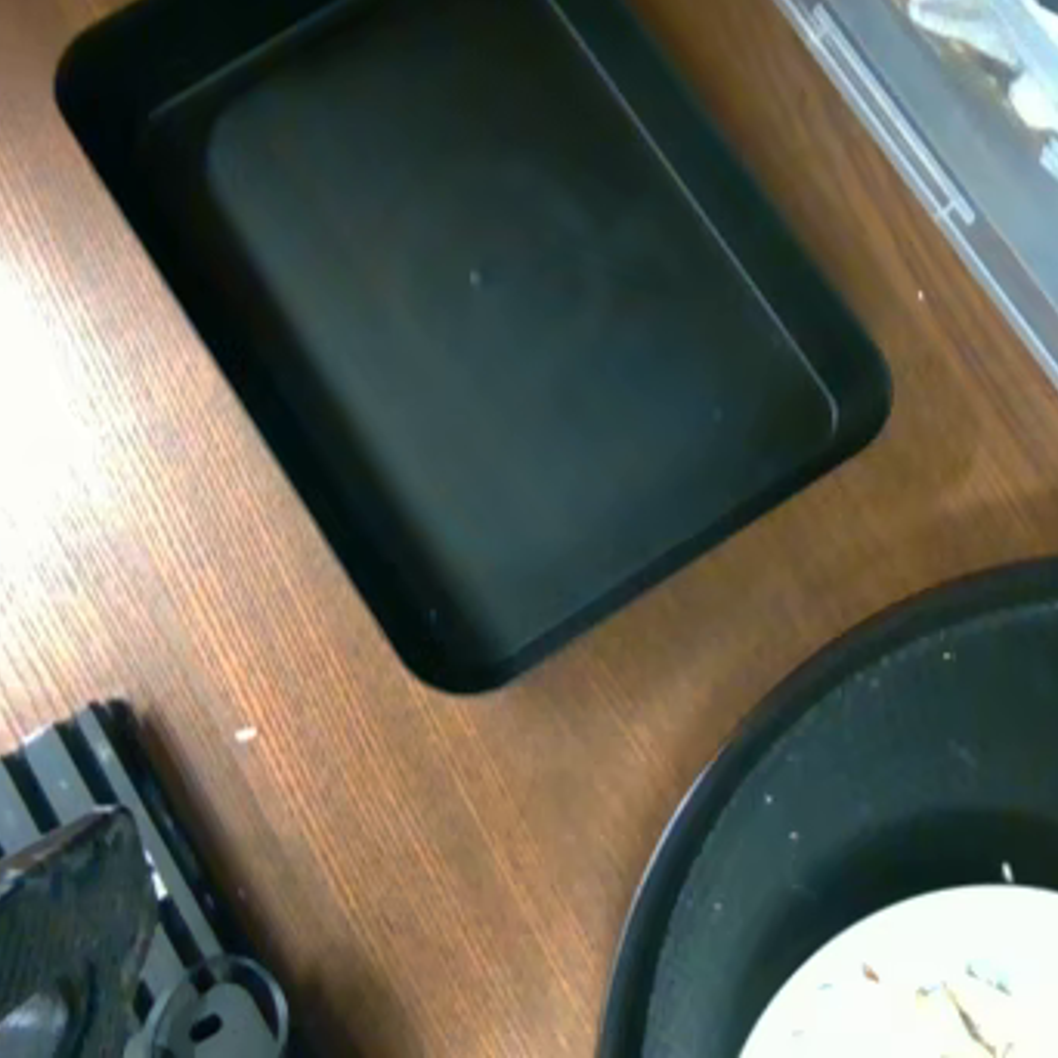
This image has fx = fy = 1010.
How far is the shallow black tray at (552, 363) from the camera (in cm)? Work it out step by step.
Real span ≈ 20.2 cm
Edges: (238, 392), (691, 106)
Span in pixels = sqrt((691 - 238)^2 + (392 - 106)^2) = 536 px
Depth = focal length * real span / span in pixels = 1010 * 20.2 / 536 = 38.1 cm
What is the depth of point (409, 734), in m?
0.358
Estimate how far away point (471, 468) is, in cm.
36.9
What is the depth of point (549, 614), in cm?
36.1
